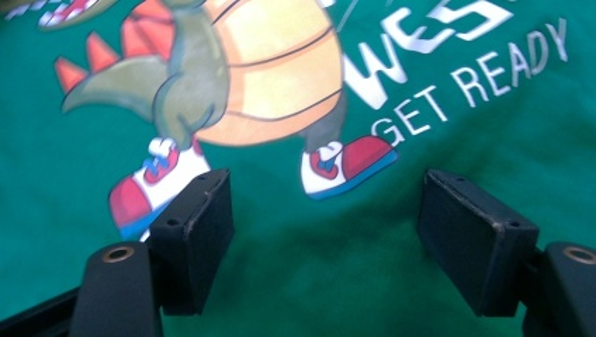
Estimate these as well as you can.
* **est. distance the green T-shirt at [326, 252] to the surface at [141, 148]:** 9.1 centimetres.
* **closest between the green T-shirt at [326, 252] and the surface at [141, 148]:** The green T-shirt at [326, 252].
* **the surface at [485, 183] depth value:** 9.6 centimetres.
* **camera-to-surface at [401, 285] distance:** 9.1 centimetres.
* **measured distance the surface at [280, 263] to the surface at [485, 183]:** 6.9 centimetres.
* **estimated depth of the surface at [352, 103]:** 10.2 centimetres.
